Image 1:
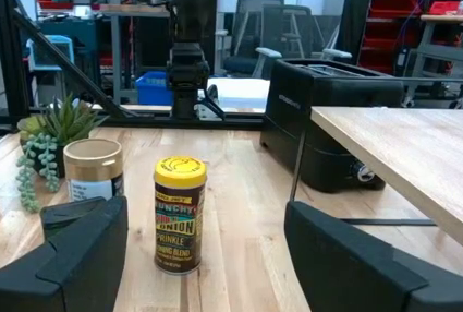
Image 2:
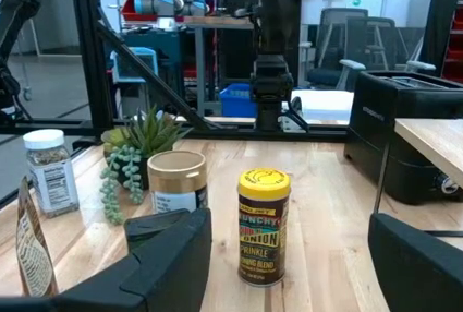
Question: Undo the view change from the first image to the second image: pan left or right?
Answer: right

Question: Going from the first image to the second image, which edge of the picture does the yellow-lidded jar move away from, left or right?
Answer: left

